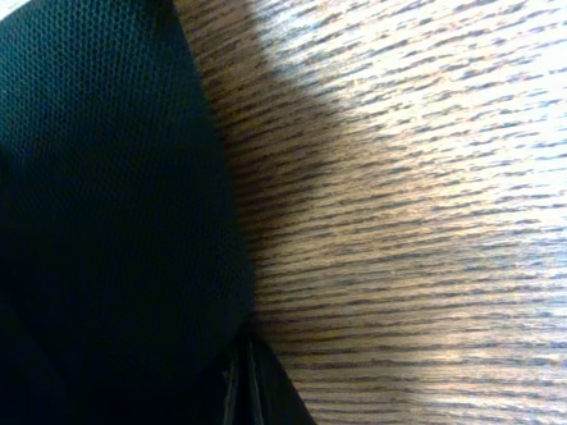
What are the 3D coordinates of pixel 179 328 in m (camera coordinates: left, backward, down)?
(0.022, -0.086, 0.024)

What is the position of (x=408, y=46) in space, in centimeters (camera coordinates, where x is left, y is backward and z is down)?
(-1.9, -6.5, -2.5)

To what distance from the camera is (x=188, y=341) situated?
3.43 inches

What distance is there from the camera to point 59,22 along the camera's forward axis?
67 millimetres

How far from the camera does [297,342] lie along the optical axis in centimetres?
9.2

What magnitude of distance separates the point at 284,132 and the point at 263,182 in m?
0.011

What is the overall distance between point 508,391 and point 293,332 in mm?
42

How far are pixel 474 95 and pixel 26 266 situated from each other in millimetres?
94

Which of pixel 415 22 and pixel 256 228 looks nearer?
pixel 415 22

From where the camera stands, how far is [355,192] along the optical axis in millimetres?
76

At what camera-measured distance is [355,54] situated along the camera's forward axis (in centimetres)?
6.8

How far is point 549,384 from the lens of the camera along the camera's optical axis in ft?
0.254

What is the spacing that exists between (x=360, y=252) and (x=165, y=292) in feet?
0.131

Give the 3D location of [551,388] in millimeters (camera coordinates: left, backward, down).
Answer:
(-47, -78, 31)

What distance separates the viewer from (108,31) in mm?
67

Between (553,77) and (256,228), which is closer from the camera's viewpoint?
(553,77)

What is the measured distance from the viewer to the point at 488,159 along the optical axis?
0.067 meters

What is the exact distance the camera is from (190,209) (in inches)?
3.09

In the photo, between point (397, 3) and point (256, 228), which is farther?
point (256, 228)

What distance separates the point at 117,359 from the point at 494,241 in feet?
0.262

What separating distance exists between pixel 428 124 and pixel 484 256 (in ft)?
0.081
